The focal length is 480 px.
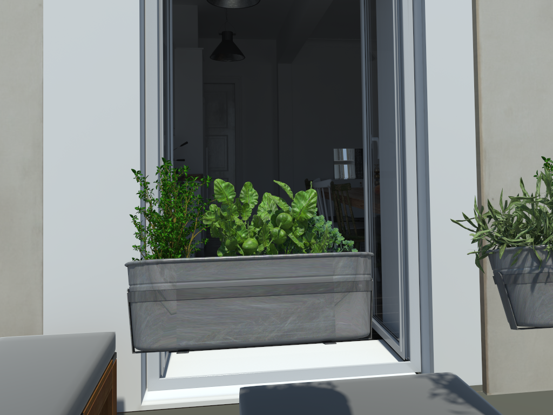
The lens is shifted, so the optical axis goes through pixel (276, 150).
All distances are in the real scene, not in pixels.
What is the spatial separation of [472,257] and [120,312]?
58.3 inches

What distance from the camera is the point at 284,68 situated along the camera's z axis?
7870mm

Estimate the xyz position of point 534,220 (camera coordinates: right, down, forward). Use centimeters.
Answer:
(54, 15, 100)

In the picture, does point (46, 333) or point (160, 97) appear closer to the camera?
point (46, 333)

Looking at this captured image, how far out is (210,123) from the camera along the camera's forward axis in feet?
26.0

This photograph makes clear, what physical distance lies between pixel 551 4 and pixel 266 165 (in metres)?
6.15

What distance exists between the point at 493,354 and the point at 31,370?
1713mm

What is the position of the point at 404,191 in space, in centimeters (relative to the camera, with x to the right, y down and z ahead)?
(60, 19, 223)

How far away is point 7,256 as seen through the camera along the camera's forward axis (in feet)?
5.69

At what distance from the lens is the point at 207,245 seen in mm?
5834

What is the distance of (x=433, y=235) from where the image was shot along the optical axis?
2038 millimetres

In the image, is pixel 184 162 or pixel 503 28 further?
pixel 184 162

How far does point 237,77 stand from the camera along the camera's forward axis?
7.94m

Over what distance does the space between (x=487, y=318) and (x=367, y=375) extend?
0.58 metres

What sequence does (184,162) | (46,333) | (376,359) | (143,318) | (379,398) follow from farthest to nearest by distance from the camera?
(184,162) > (376,359) > (46,333) > (379,398) > (143,318)

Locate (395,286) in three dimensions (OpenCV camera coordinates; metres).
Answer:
(2.96, 3.38, 11.82)

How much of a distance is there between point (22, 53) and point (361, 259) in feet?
4.95

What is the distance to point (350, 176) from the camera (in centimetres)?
810

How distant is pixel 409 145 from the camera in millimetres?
2161

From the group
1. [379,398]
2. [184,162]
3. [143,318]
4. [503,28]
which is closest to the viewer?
[143,318]

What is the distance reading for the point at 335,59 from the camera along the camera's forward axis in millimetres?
8194

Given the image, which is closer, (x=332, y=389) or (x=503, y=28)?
(x=332, y=389)

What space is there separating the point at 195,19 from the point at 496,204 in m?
5.14
